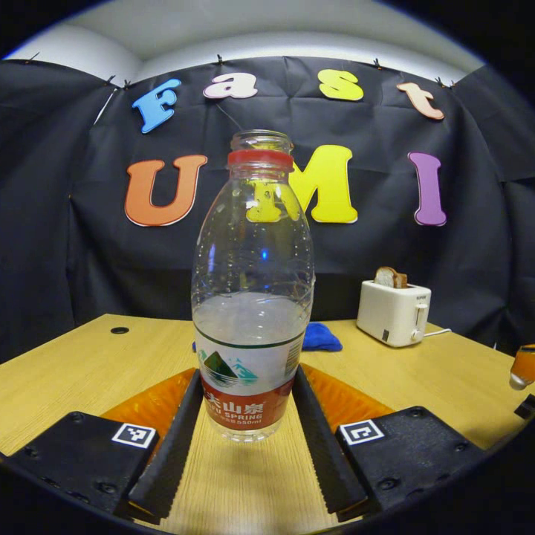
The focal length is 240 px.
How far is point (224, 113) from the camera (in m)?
0.688
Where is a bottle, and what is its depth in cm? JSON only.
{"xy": [253, 268], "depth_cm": 9.4}
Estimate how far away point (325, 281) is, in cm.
65.1
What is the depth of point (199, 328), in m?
0.107
